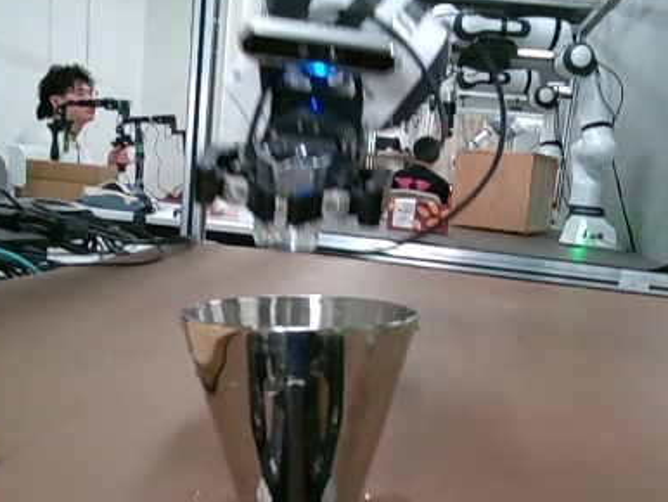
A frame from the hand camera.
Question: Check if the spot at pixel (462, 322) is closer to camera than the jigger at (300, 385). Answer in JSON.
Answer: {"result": false}

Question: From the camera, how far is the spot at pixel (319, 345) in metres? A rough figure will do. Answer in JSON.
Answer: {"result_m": 0.11}

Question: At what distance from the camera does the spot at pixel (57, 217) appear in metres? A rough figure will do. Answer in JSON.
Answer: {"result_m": 1.13}

